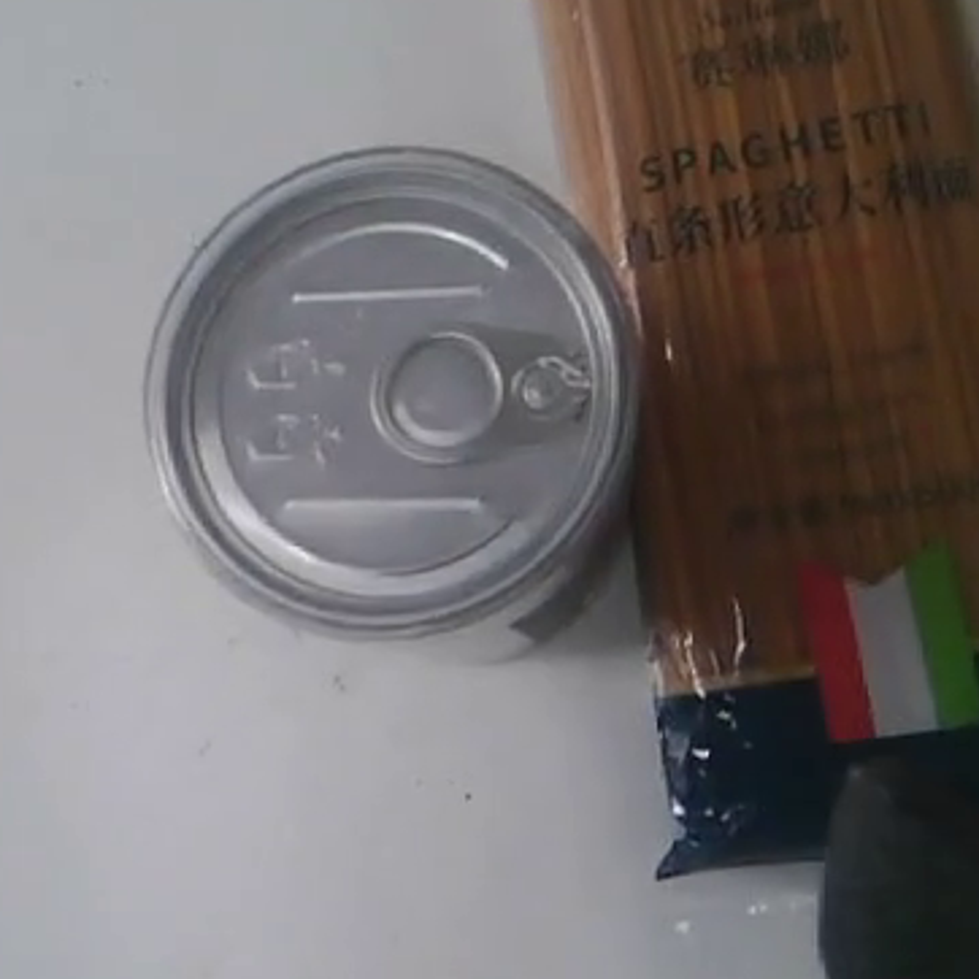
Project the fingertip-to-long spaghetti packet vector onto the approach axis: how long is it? Looks like 14.2 cm.
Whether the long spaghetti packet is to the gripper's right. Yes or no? yes
